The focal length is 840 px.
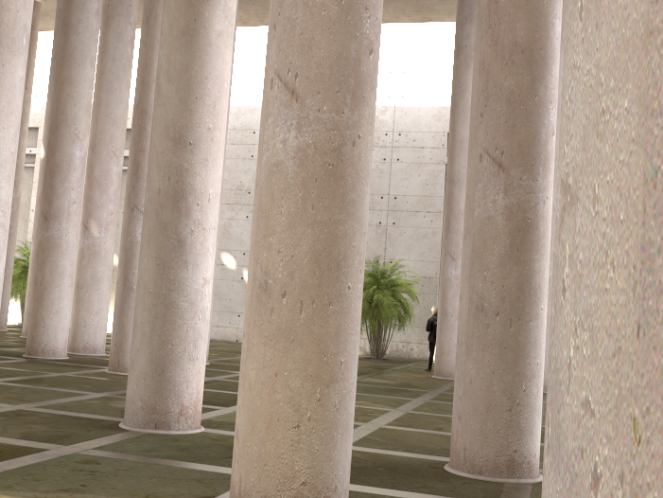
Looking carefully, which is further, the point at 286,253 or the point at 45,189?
the point at 45,189

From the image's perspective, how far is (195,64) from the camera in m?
8.75

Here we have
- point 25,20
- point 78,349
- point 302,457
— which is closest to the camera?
point 302,457

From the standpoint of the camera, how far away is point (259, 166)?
18.6 ft

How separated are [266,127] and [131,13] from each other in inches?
575

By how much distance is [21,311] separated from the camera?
28307 millimetres

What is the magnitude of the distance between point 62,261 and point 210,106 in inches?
355

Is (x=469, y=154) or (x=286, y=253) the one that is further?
(x=469, y=154)

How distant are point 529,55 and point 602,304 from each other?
679cm

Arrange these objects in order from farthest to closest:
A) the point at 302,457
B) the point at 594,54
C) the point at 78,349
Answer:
the point at 78,349 > the point at 302,457 > the point at 594,54

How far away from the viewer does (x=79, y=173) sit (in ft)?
55.5

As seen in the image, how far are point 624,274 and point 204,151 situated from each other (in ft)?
25.8

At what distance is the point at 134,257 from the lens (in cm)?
1454

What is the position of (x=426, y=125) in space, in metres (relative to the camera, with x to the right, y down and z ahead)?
(3.09, -4.04, 27.41)

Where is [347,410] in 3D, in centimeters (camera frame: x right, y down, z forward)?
(10, 106, 552)

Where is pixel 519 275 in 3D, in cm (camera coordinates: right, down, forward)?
(166, 23, 744)

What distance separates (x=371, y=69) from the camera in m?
5.68

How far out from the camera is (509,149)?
24.7 feet

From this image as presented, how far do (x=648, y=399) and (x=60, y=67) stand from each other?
1732cm

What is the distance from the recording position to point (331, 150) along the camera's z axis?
5462mm

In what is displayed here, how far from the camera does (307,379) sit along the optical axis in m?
5.34

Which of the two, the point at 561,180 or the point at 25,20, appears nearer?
the point at 561,180

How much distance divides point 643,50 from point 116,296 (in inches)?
557
